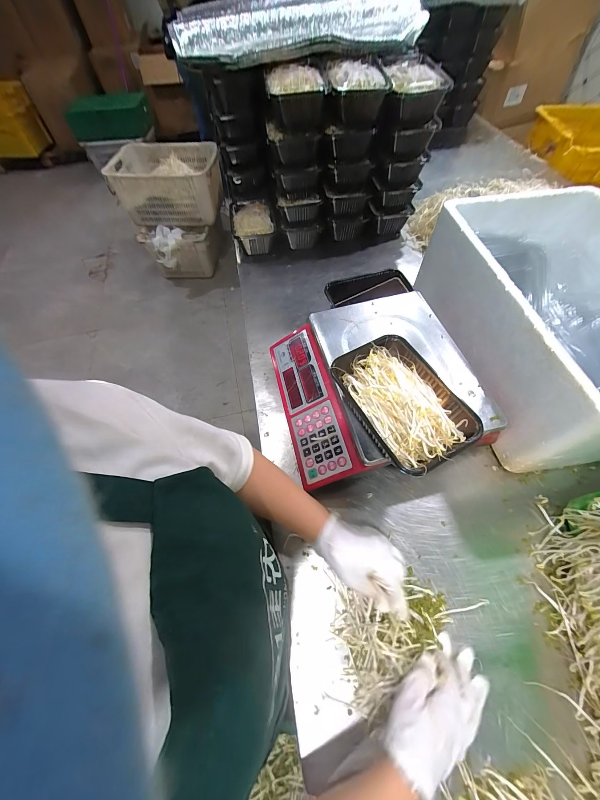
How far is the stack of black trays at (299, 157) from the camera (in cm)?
70.0
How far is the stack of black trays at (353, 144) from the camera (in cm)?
71.6
